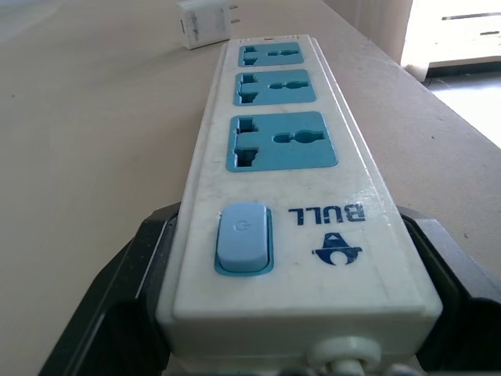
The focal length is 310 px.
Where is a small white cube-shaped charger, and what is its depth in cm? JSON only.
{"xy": [206, 23], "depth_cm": 26.1}
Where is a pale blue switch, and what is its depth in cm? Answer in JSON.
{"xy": [243, 239], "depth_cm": 6.4}
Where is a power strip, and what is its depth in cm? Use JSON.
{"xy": [296, 269], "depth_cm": 6.2}
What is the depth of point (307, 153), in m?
0.089
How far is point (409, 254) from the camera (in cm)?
6.2
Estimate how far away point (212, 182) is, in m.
0.082
